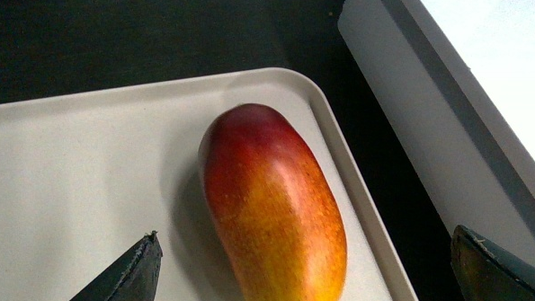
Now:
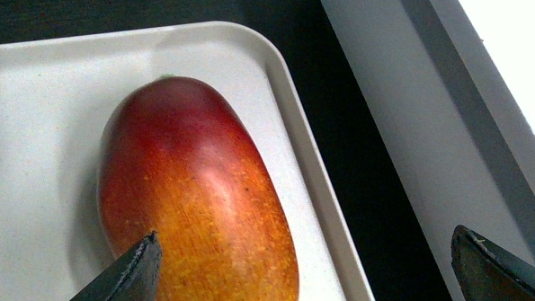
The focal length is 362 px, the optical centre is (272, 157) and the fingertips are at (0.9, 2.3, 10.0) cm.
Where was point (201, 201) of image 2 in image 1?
[278, 179]
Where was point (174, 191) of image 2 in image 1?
[260, 173]
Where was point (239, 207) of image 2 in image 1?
[304, 184]
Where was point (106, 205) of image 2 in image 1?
[210, 186]
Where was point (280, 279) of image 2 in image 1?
[334, 237]
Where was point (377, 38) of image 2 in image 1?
[395, 74]
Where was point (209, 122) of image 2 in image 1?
[279, 130]
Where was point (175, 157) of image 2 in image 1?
[259, 151]
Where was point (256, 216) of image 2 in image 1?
[315, 191]
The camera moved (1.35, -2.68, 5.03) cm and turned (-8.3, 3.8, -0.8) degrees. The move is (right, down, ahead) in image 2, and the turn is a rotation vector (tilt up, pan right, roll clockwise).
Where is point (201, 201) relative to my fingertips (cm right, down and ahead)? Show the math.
Same point in image 1: (278, 179)
Lens distortion: small
Corrected for the turn = (278, 179) rotated by (8.3, -3.8, 0.8) degrees = (254, 126)
Shift in y = 126 − 201 = -75 px
Pixels from centre = 126 − 157 = -31 px
Depth = (focal length × move down − pixels from centre × move ahead) ÷ shift = (362 × (-2.68) − (-31) × 5.03) ÷ (-75) = (-970.16 − (-155.93)) ÷ (-75) = -814.23 ÷ (-75) = 10.9 cm
Right of the camera = (x − centre x) × depth ÷ focal length = (201 − 272) × 10.9 ÷ 362 = -2.1 cm
Down from the camera = (y − centre y) × depth ÷ focal length = (201 − 157) × 10.9 ÷ 362 = 1.3 cm
From the fingertips = (right, down, depth) − fingertips = (-2.1, 1.3, 10.9) − (0.9, 2.3, 10.0) = (-3.0, -1.0, 0.9) cm
Would closing now pinch that exact spot? maybe
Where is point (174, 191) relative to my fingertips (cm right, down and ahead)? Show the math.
Same point in image 1: (260, 173)
Lens distortion: small
Corrected for the turn = (260, 173) rotated by (8.3, -3.8, 0.8) degrees = (236, 120)
Shift in y = 120 − 191 = -71 px
Pixels from centre = 120 − 157 = -37 px
Depth = (focal length × move down − pixels from centre × move ahead) ÷ shift = (362 × (-2.68) − (-37) × 5.03) ÷ (-71) = (-970.16 − (-186.11)) ÷ (-71) = -784.05 ÷ (-71) = 11.0 cm
Right of the camera = (x − centre x) × depth ÷ focal length = (174 − 272) × 11.0 ÷ 362 = -3.0 cm
Down from the camera = (y − centre y) × depth ÷ focal length = (191 − 157) × 11.0 ÷ 362 = 1.0 cm
From the fingertips = (right, down, depth) − fingertips = (-3.0, 1.0, 11.0) − (0.9, 2.3, 10.0) = (-3.9, -1.3, 1.0) cm
Would closing now pinch that exact spot? maybe
